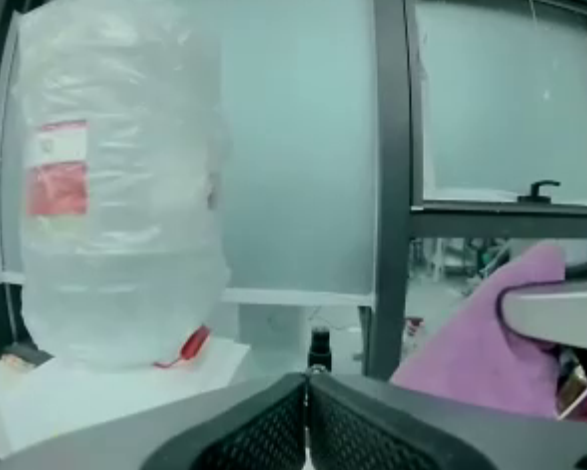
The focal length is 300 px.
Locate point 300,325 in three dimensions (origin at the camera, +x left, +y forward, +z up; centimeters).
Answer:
(-2.4, 103.5, -31.7)

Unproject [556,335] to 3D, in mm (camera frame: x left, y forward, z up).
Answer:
(-132, 119, -51)

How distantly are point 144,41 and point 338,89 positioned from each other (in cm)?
69.0

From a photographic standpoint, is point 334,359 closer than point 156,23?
No

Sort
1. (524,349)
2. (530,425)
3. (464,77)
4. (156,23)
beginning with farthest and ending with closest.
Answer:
(464,77) → (156,23) → (524,349) → (530,425)

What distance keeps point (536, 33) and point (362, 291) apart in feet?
3.458

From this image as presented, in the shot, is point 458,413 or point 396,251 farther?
point 396,251

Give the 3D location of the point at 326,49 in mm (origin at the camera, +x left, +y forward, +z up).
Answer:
(-99, 831, 571)

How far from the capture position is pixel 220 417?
0.078 meters

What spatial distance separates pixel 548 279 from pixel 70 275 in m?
0.398

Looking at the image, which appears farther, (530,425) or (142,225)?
(142,225)

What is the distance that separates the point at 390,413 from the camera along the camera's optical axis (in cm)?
7.8

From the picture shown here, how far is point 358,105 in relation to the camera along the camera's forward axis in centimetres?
83.7

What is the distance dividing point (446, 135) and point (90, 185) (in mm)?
877

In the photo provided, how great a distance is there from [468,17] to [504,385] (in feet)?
3.576

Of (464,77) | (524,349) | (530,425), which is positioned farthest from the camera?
(464,77)

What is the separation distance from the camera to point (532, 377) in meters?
0.123

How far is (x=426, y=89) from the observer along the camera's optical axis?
2.589ft

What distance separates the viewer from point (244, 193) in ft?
2.988

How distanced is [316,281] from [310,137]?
0.434 m

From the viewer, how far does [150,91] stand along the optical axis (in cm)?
27.4

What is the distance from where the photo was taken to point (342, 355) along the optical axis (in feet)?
3.330

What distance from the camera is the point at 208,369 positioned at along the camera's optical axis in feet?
1.340
